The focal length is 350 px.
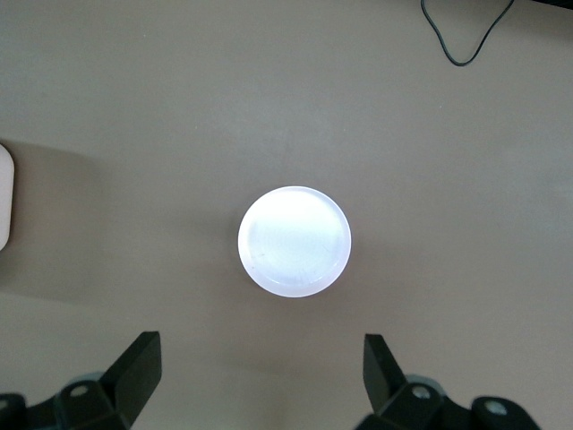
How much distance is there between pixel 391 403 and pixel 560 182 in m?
0.643

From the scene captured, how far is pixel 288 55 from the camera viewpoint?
0.546m

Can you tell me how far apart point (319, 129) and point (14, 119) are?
1.621ft

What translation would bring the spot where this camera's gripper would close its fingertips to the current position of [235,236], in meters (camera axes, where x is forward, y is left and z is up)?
(0.420, 0.078, 0.027)

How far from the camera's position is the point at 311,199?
0.567m

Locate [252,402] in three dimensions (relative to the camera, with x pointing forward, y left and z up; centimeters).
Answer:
(62.3, 6.5, -33.7)

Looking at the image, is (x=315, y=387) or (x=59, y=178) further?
(x=315, y=387)

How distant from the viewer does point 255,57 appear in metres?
0.546

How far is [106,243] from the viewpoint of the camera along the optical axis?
1.917 feet

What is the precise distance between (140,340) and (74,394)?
36mm

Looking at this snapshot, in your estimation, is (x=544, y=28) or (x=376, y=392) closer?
(x=376, y=392)

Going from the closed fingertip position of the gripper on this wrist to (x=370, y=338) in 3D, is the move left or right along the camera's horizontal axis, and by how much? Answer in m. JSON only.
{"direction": "right", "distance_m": 0.046}

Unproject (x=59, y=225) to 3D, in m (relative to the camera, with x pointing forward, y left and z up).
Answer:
(0.580, 0.387, -0.015)

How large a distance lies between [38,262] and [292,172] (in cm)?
45.9

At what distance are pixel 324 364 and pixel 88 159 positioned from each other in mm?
533

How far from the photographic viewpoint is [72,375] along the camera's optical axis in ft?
2.015

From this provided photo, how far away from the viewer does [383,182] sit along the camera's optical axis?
57.3cm

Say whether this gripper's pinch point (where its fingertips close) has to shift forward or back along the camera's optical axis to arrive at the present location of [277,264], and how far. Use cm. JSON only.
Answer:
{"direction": "forward", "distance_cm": 42.2}

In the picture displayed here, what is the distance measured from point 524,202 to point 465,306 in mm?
204

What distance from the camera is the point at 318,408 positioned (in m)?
0.624

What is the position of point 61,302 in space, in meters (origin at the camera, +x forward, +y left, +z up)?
(0.597, 0.396, -0.150)

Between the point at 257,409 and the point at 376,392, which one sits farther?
the point at 257,409

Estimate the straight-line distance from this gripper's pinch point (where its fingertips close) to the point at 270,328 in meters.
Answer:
0.462

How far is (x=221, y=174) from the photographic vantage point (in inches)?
22.44

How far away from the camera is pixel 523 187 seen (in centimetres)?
57.5
